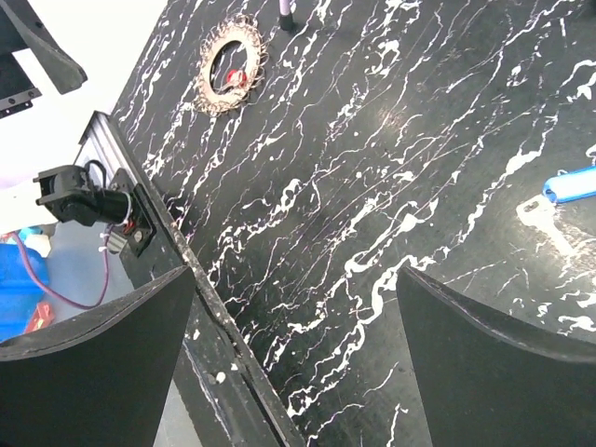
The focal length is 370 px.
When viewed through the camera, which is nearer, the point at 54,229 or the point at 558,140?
the point at 558,140

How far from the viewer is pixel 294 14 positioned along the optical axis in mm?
499

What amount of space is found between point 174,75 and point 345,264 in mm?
497

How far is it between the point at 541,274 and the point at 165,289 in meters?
0.296

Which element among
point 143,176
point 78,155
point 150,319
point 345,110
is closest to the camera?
point 150,319

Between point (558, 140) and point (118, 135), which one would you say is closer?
point (558, 140)

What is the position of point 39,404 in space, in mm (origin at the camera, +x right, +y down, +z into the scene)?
(-44, 30, 62)

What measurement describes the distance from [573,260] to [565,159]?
0.081 meters

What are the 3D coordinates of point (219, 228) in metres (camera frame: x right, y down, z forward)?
(-0.116, 0.002, 0.534)

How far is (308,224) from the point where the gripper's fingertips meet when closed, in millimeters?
290

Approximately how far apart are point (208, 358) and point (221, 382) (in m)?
0.041

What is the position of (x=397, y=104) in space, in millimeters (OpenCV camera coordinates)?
(106, -131, 389)

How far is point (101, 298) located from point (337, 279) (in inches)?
21.23

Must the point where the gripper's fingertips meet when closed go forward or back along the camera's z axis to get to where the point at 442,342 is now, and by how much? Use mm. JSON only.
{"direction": "back", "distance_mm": 44}

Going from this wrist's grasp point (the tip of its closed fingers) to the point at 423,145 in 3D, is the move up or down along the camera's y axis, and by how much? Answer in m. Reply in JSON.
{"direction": "up", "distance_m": 0.102}

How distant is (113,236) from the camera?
0.718m

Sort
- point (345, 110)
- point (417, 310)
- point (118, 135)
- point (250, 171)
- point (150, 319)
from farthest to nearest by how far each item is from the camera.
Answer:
point (118, 135)
point (250, 171)
point (345, 110)
point (417, 310)
point (150, 319)

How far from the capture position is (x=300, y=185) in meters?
0.454

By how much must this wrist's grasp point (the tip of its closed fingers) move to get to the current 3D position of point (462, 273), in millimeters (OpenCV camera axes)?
(149, 22, 179)

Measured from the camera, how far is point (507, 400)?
73 mm

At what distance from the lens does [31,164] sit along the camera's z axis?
0.834 m

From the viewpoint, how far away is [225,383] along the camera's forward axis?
489 mm

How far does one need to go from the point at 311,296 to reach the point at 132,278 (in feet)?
1.292

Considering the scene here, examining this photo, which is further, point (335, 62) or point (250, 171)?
point (250, 171)

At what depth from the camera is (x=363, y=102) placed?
1.360ft

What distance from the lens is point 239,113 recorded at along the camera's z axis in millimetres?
541

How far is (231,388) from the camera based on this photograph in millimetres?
482
